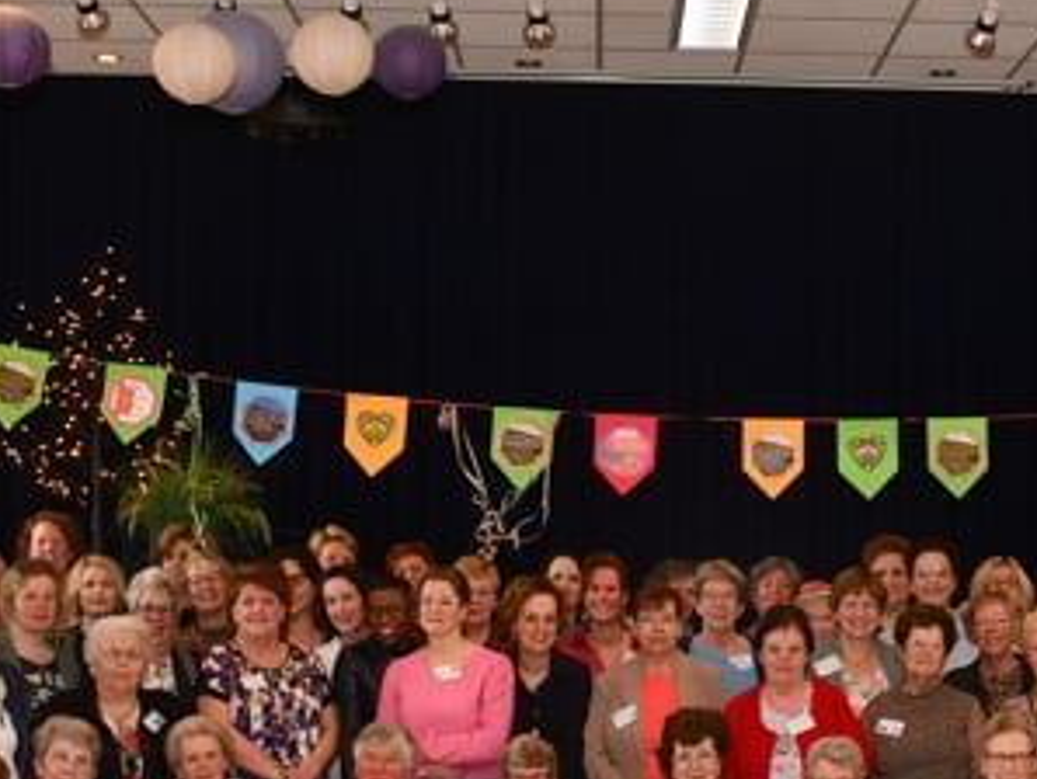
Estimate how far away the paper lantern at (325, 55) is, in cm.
740.2
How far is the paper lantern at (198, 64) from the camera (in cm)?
736.7
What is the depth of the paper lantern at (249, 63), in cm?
758.6
